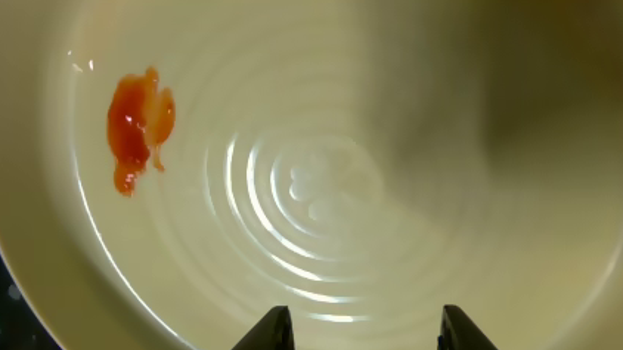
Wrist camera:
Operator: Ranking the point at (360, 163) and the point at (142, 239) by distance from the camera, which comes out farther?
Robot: the point at (142, 239)
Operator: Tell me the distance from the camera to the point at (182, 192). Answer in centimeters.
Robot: 14.7cm
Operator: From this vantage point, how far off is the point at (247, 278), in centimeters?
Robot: 15.2cm
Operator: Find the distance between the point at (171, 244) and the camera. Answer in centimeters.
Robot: 15.4cm
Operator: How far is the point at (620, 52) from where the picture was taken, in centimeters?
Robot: 10.4cm
